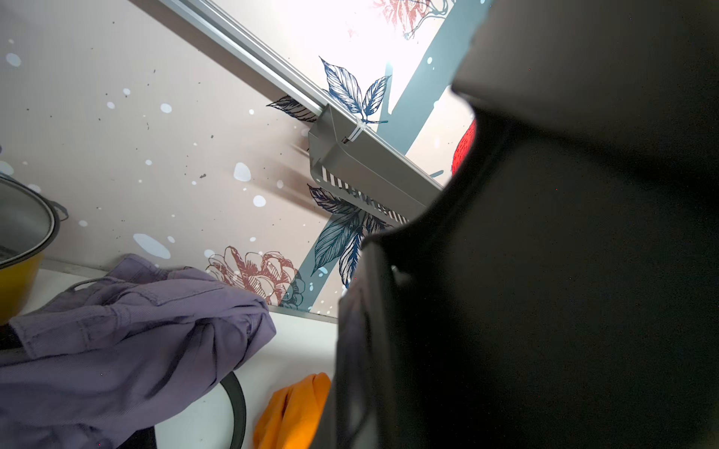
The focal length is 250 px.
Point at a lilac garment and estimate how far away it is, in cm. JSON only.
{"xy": [133, 343], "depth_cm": 27.3}
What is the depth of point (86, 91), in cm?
33.3
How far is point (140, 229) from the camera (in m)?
0.44
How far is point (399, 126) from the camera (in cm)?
52.5
